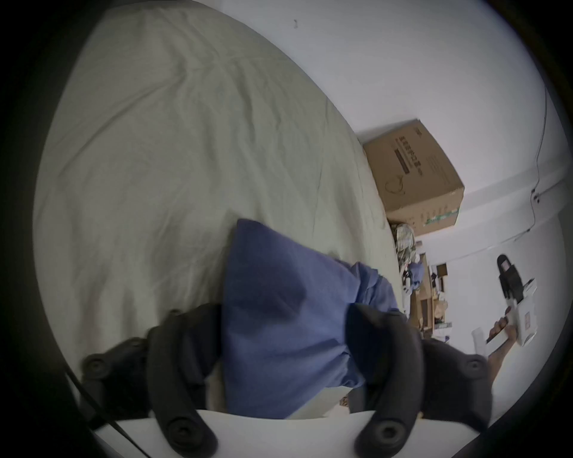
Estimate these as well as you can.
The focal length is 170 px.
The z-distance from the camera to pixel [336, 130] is 53.2 cm.
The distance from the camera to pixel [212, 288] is 10.2 cm.
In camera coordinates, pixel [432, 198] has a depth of 64.4 cm.
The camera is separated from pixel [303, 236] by 19.2 cm.
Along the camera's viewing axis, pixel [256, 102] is 20.1 cm out.
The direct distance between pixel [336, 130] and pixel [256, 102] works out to 43.8 cm.
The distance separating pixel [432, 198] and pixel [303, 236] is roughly 87.1 cm.
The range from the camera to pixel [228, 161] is 14.0 cm.
